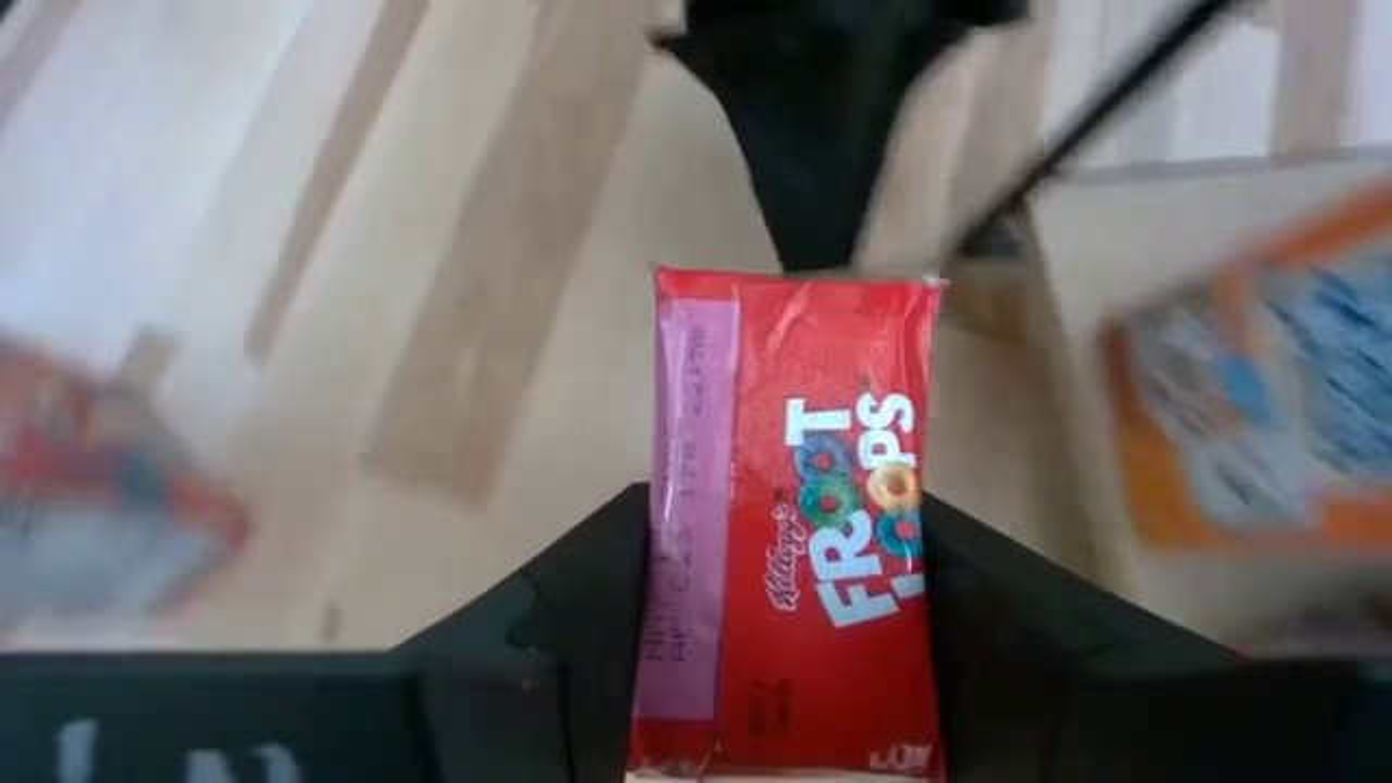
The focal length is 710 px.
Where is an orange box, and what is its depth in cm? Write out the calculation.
Location: (1249, 366)
Edges: (1246, 249), (1246, 547)
Span in the image = 547 − 249 = 298 px
Real span ≈ 7.6 cm
Distance = focal length × real span / span in the image = 710 × 7.6 / 298 = 18.1 cm
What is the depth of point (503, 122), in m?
0.266
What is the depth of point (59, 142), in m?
0.248
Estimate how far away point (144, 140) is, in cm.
25.1
